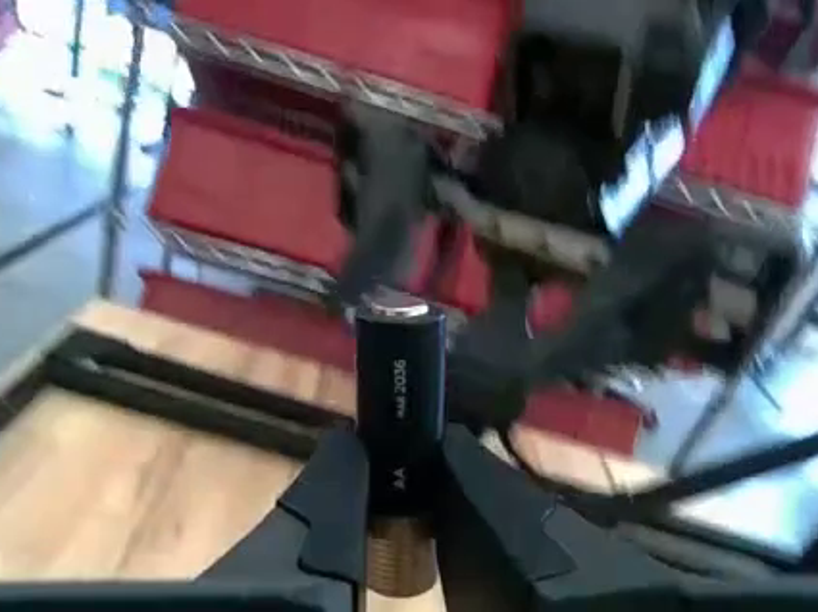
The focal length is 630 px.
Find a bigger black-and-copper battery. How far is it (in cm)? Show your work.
Location: (403, 330)
Edge pixels: (401, 295), (401, 514)
Span in the image = 514 - 295 = 219 px
Actual span ≈ 3.3 cm
Distance from the camera = focal length * actual span / span in the image = 630 * 3.3 / 219 = 9.5 cm
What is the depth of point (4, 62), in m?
3.687
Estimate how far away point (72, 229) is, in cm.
270.4
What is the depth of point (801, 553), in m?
0.559
